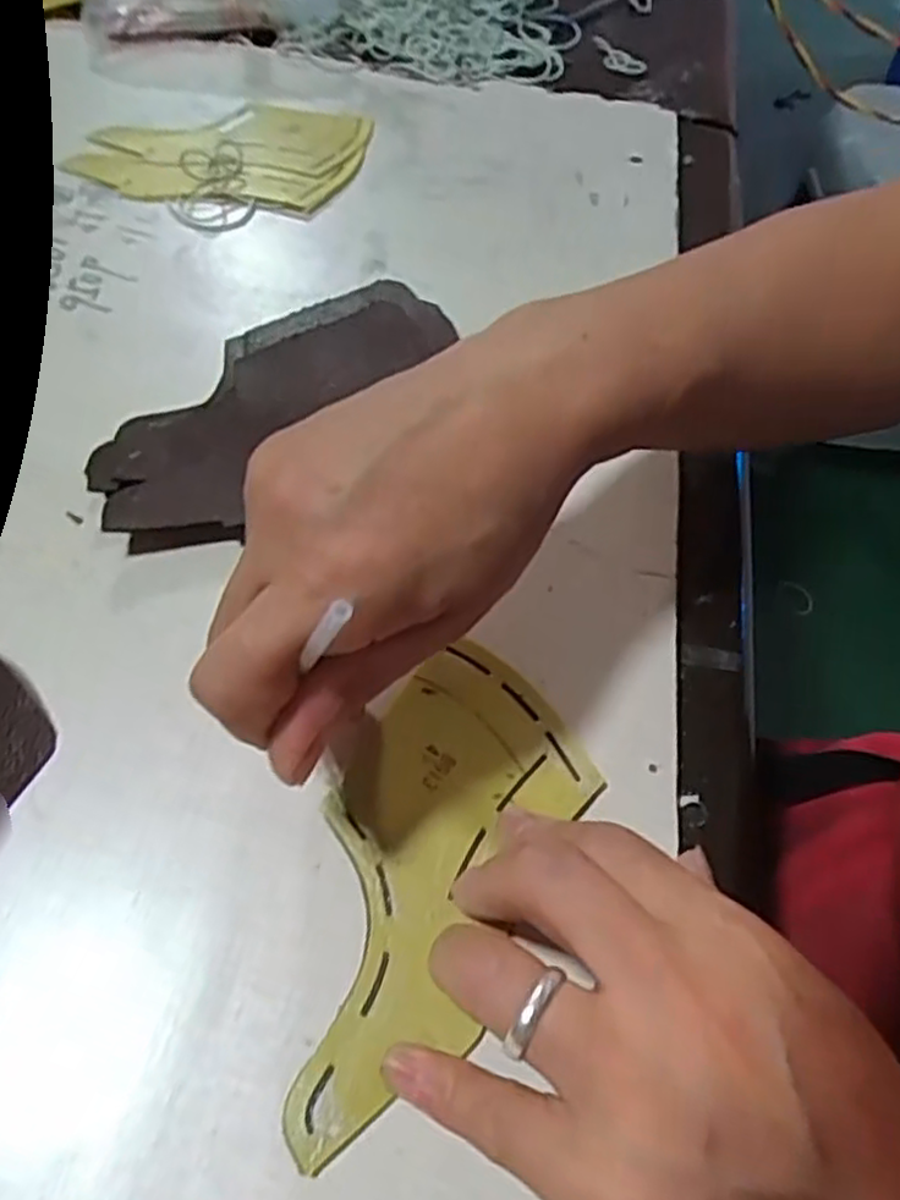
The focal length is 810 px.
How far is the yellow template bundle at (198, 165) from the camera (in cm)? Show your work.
Edges: (86, 141), (361, 166)
Real size: about 15.3 cm
Size in pixels = sqrt((361 - 86)^2 + (166 - 141)^2) = 276 px
Distance from the camera = focal length * real size / size in pixels = 810 * 15.3 / 276 = 44.9 cm
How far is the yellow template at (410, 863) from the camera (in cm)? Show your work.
Edges: (522, 678), (287, 1150)
Real size: about 15.8 cm
Size in pixels = sqrt((522 - 287)^2 + (1150 - 678)^2) = 527 px
Distance from the camera = focal length * real size / size in pixels = 810 * 15.8 / 527 = 24.3 cm
